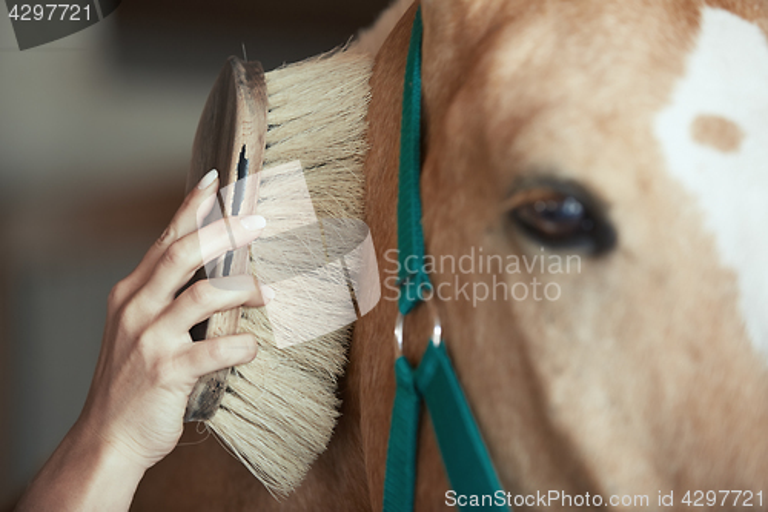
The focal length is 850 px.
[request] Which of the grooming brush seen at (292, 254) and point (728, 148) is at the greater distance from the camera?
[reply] I'd go with the grooming brush seen at (292, 254).
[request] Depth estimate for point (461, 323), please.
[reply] Approximately 38.5cm.
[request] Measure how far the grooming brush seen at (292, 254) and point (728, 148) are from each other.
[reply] About 24.2cm apart.
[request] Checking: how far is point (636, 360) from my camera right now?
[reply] 33.9cm or so.
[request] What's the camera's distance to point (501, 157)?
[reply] 36.5cm or so.
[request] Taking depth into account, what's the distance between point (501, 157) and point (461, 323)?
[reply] ~7.7cm
